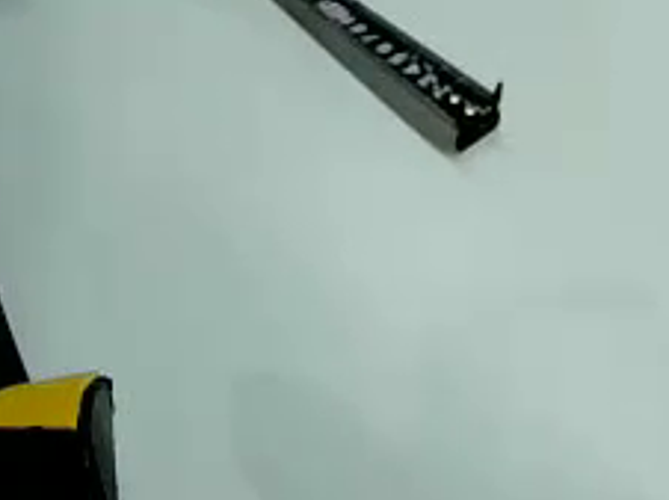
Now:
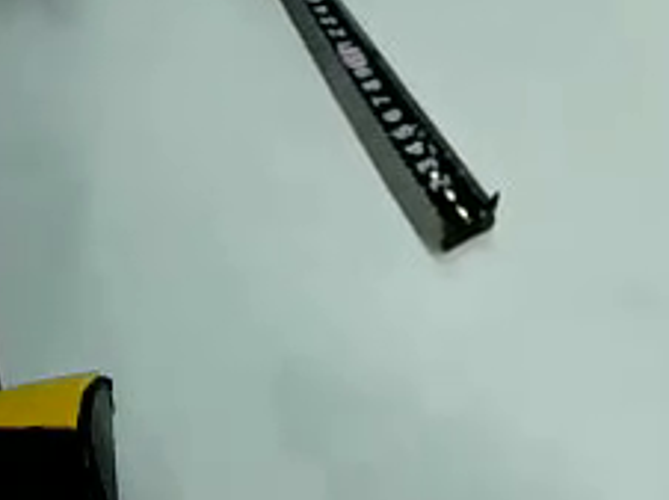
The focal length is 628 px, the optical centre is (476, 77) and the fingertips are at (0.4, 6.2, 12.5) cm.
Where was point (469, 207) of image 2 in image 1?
[475, 105]
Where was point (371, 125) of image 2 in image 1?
[363, 60]
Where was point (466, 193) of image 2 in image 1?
[469, 94]
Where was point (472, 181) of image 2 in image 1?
[472, 83]
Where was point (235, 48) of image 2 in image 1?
[215, 25]
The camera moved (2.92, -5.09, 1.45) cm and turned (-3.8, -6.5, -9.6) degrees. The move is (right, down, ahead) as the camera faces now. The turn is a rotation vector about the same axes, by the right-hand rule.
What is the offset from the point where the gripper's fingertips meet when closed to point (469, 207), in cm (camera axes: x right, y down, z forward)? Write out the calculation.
Match in image 1: (475, 105)
Lens distortion: small
Without the rotation = (475, 105) rotated by (3.8, 6.5, 9.6) degrees = (545, 69)
Disparity in y = 69 − 207 = -138 px
Pixels from centre = 69 − 77 = -8 px
Depth = (focal length × move down − pixels from centre × move ahead) ÷ disparity = (628 × (-5.09) − (-8) × 1.45) ÷ (-138) = (-3196.52 − (-11.6)) ÷ (-138) = -3184.92 ÷ (-138) = 23.1 cm
Right of the camera = (x − centre x) × depth ÷ focal length = (469 − 476) × 23.1 ÷ 628 = -0.3 cm
Down from the camera = (y − centre y) × depth ÷ focal length = (207 − 77) × 23.1 ÷ 628 = 4.8 cm
Offset = (right, down, depth) − fingertips = (-0.3, 4.8, 23.1) − (0.4, 6.2, 12.5) = (-0.7, -1.4, 10.6) cm
If I closed now, would that point be between the fingertips? no
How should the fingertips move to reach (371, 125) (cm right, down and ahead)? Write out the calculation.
Match in image 1: (363, 60)
Lens distortion: small
Without the rotation = (363, 60) rotated by (3.8, 6.5, 9.6) degrees = (443, 6)
Disparity in y = 6 − 125 = -119 px
Pixels from centre = 6 − 77 = -71 px
Depth = (focal length × move down − pixels from centre × move ahead) ÷ disparity = (628 × (-5.09) − (-71) × 1.45) ÷ (-119) = (-3196.52 − (-102.95)) ÷ (-119) = -3093.57 ÷ (-119) = 26.0 cm
Right of the camera = (x − centre x) × depth ÷ focal length = (371 − 476) × 26.0 ÷ 628 = -4.3 cm
Down from the camera = (y − centre y) × depth ÷ focal length = (125 − 77) × 26.0 ÷ 628 = 2.0 cm
Offset = (right, down, depth) − fingertips = (-4.3, 2.0, 26.0) − (0.4, 6.2, 12.5) = (-4.7, -4.2, 13.5) cm
If I closed now, would that point be between the fingertips? no
